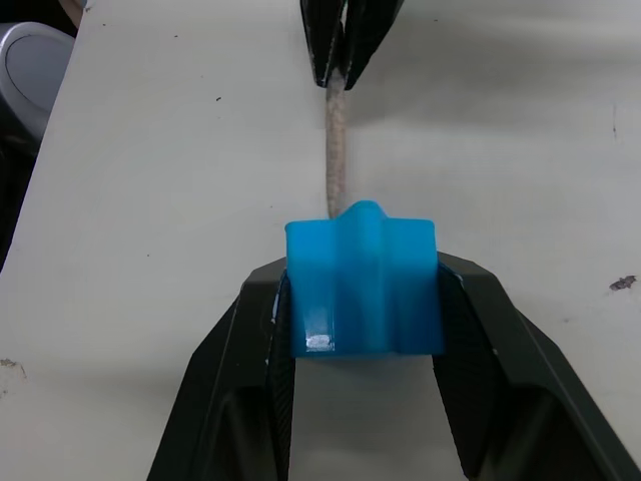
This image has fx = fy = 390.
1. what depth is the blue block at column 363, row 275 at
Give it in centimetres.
7.7 centimetres
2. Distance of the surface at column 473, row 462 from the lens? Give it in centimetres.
6.7 centimetres
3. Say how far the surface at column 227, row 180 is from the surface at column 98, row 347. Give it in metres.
0.056 metres
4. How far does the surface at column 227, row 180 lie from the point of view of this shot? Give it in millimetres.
114 millimetres
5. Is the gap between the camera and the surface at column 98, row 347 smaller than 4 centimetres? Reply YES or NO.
NO
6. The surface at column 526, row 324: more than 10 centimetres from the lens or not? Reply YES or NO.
NO
